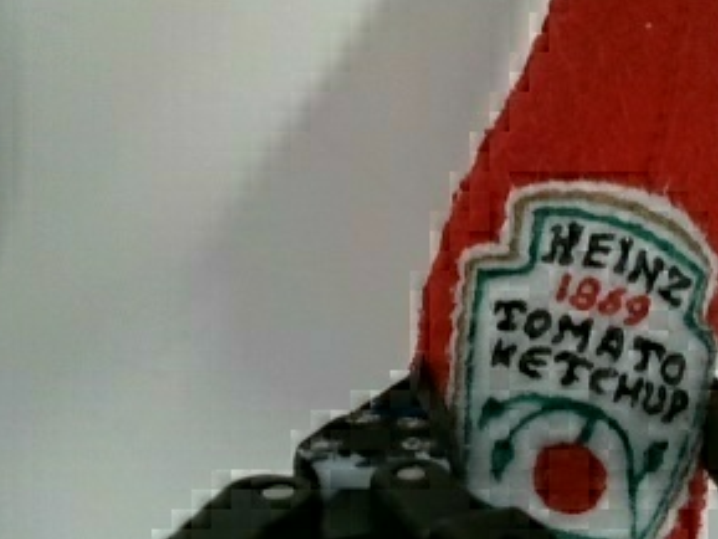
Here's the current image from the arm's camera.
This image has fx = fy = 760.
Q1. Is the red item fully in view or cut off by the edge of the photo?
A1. Cut off by the edge

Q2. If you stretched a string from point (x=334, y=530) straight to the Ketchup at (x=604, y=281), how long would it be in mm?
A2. 69 mm

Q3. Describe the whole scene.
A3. A red, felt-like item shaped like a ketchup bottle fills the right side, with a hand-made-looking label on it. Dark gripper parts come in along the bottom edge. The rest of the view is a plain, blurry pale grey surface.

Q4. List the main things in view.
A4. Red fabric-like ketchup bottle, black gripper, pale background

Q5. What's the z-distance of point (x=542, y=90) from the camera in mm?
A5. 142 mm

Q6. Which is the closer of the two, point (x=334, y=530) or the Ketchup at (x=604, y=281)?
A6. Point (x=334, y=530)

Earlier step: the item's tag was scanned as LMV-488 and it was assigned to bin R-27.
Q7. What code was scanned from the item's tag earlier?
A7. LMV-488

